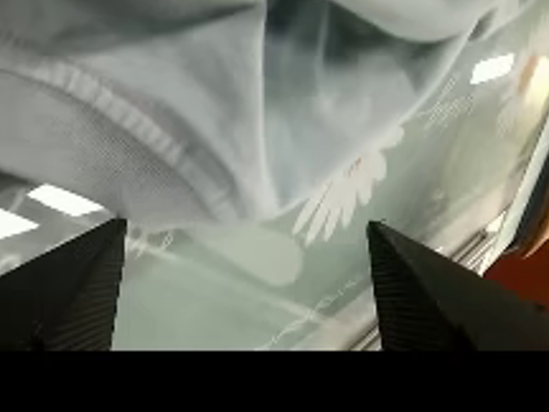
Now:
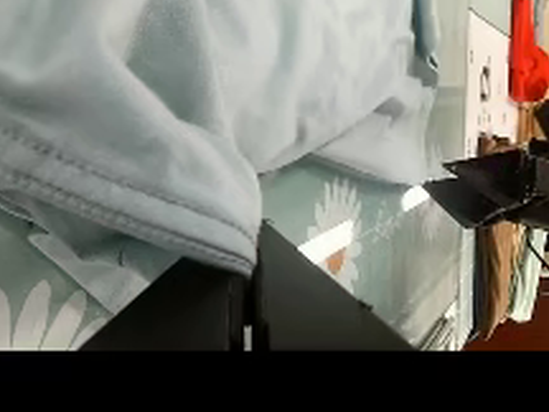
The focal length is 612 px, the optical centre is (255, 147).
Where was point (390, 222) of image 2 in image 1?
[455, 106]
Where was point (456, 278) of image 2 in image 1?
[518, 182]
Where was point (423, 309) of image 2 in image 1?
[466, 216]
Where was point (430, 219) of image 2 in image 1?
[512, 108]
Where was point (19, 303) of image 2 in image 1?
out of view
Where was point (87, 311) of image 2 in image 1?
out of view
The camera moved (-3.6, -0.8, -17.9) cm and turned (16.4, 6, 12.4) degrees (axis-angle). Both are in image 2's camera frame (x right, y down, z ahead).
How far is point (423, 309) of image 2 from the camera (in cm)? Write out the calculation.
In image 1: (466, 216)
Lens distortion: small
With the camera's turn undone = (466, 216) rotated by (-16.4, -6, -12.4) degrees = (437, 354)
Shift in y = 354 − 309 = 45 px
Pixels from centre = 354 − 147 = 207 px
Depth = (focal length × move down − pixels from centre × move ahead) / shift = (612 × (-0.8) − 207 × (-17.9)) / 45 = (-489.6 − (-3705.3)) / 45 = 3215.7 / 45 = 71.5 cm
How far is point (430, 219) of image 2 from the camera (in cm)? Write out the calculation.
In image 1: (512, 108)
Lens distortion: small
With the camera's turn undone = (512, 108) rotated by (-16.4, -6, -12.4) degrees = (447, 236)
Shift in x = 447 − 430 = 17 px
Pixels from centre = 447 − 255 = 192 px
Depth = (focal length × move right − pixels from centre × move ahead) / shift = (612 × (-3.6) − 192 × (-17.9)) / 17 = (-2203.2 − (-3436.8)) / 17 = 1233.6 / 17 = 72.6 cm
